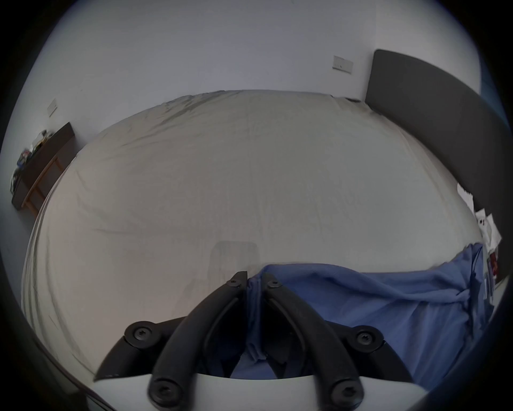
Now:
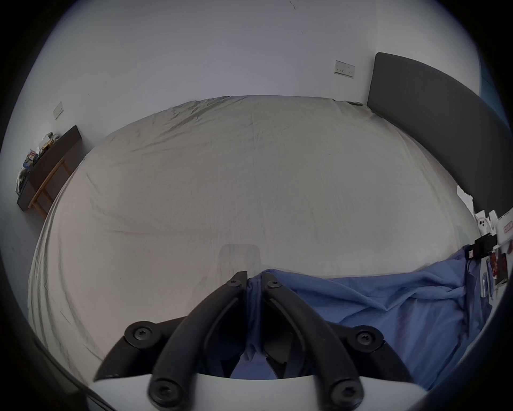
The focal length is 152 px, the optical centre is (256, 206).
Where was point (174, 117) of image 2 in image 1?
[167, 111]
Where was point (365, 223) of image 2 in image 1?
[372, 220]
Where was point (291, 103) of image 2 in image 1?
[288, 97]
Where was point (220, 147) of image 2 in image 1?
[213, 139]
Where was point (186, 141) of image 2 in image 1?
[177, 134]
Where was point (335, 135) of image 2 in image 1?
[335, 129]
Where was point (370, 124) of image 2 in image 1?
[370, 120]
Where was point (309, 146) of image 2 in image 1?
[308, 139]
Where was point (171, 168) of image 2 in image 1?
[159, 162]
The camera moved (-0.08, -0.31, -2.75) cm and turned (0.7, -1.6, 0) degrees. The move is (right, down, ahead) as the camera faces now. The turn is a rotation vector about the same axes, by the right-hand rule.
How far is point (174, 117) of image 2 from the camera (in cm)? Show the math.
In image 1: (167, 111)
Lens distortion: too large to triangulate
Estimated depth ~ 55.7 cm
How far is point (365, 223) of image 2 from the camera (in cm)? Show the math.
In image 1: (372, 220)
Lens distortion: too large to triangulate
Estimated depth ~ 19.5 cm
